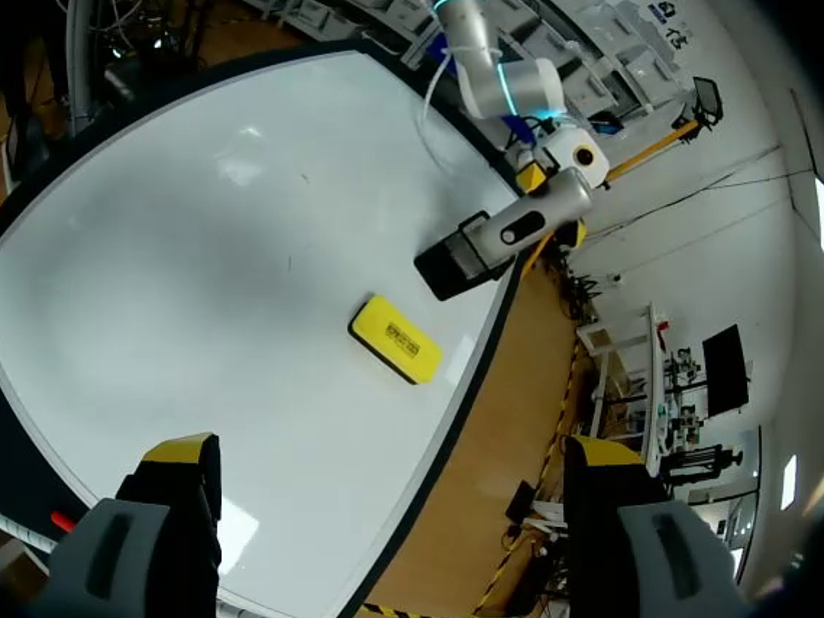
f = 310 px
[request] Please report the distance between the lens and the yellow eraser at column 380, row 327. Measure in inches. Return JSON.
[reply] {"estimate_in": 12.9}
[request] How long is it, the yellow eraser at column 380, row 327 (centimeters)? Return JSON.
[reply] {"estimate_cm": 11.3}
